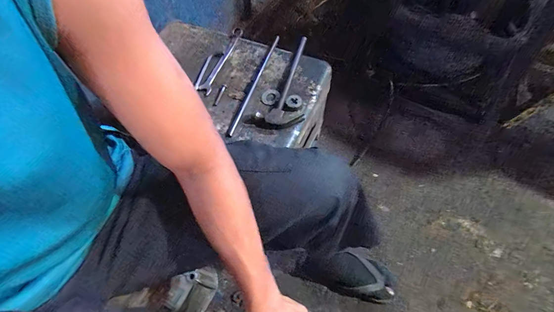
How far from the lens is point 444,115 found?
3.333 ft

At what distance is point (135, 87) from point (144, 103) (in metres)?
0.015

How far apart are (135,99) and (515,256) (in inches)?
41.66

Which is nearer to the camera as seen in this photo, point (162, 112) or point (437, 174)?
point (162, 112)

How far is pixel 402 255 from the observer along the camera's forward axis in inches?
32.43

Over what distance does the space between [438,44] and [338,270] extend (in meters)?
0.868

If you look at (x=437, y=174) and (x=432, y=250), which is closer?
(x=432, y=250)

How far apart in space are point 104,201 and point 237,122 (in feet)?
1.135

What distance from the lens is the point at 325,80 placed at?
25.97 inches

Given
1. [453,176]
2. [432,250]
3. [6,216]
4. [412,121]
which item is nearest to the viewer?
[6,216]

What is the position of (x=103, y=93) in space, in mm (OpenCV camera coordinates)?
(-148, -53, 234)

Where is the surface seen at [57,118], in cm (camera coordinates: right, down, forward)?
(-16.4, -2.8, 20.5)

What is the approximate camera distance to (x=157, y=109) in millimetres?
260

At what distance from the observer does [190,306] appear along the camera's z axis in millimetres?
671

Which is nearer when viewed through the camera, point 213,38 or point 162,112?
point 162,112

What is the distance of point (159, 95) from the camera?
255 millimetres

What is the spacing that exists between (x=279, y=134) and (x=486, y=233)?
2.450 ft

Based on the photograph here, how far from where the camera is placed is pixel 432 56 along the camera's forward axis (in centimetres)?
96.8

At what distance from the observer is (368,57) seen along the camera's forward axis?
52.85 inches

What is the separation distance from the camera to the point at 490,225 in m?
0.852

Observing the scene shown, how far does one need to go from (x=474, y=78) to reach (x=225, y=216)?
1013mm

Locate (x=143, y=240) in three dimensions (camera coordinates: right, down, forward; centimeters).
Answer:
(-20.0, 12.7, 41.2)

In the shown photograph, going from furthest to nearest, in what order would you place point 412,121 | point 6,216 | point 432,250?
point 412,121 → point 432,250 → point 6,216
